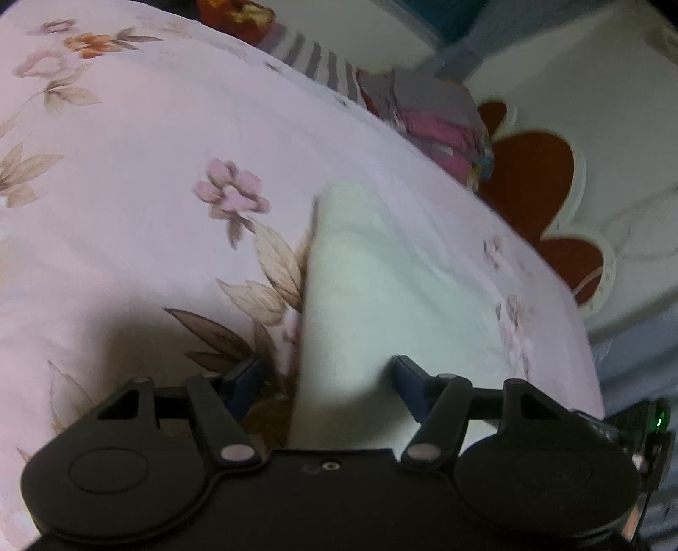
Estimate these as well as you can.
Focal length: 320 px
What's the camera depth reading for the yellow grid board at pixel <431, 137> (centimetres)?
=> I don't see any yellow grid board in this image.
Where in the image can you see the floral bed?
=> <126, 148>
